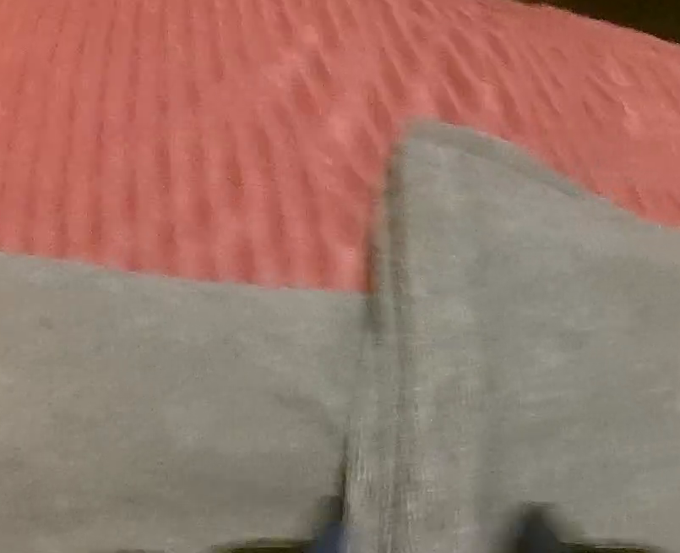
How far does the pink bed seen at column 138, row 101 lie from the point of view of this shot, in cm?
about 27 cm

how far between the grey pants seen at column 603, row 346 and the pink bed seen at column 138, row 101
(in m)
about 0.22 m

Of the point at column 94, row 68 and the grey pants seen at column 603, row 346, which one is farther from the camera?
the point at column 94, row 68

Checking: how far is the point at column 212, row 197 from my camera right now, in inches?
about 9 in

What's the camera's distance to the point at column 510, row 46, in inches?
about 14 in

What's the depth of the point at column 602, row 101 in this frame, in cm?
about 35 cm

